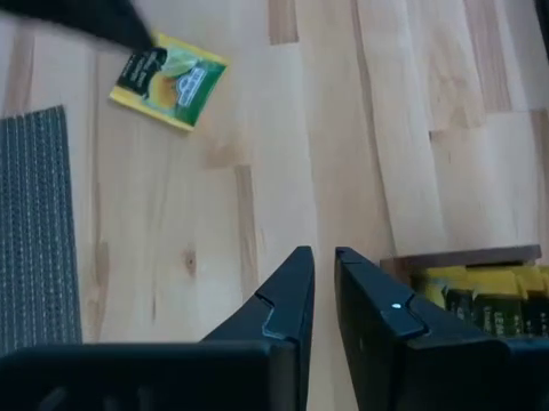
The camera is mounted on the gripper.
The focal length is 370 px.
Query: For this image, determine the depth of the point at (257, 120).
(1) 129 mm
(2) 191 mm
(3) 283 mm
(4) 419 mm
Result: 3
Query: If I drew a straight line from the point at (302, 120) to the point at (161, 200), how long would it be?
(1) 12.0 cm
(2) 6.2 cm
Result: 1
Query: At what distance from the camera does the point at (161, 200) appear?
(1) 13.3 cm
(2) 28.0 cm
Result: 2
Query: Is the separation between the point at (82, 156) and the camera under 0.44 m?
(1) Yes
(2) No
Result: 1
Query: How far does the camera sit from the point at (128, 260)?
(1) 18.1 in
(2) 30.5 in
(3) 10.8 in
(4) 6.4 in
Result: 3
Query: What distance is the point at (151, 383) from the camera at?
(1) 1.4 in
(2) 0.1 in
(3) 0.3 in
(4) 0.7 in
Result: 1
